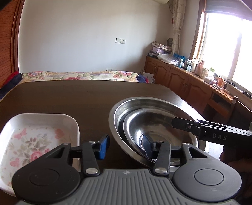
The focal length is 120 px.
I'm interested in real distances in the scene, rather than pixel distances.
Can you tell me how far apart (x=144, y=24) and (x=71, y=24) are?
1328mm

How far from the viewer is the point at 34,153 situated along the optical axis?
13.0cm

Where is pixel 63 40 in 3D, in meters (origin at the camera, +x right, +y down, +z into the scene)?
(-1.079, -1.169, 1.499)

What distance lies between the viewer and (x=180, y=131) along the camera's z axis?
20.9 centimetres

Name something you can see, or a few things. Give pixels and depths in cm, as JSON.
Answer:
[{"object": "smaller steel bowl", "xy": [141, 126], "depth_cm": 21.5}]

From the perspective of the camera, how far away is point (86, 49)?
5.713 feet

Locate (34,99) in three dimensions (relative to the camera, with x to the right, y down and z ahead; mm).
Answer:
(-269, -33, 263)

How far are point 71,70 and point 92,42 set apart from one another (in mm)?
610

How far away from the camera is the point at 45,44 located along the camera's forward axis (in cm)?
139.4

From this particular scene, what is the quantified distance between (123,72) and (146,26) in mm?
1245

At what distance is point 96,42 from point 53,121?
199.7cm

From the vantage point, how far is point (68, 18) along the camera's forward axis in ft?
4.251

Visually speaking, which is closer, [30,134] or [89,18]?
[30,134]

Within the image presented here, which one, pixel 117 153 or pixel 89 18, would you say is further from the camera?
pixel 89 18

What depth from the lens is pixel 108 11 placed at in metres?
1.448

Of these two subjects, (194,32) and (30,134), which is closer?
(30,134)

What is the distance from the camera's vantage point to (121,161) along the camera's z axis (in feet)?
0.578

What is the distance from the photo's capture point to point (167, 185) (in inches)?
1.93
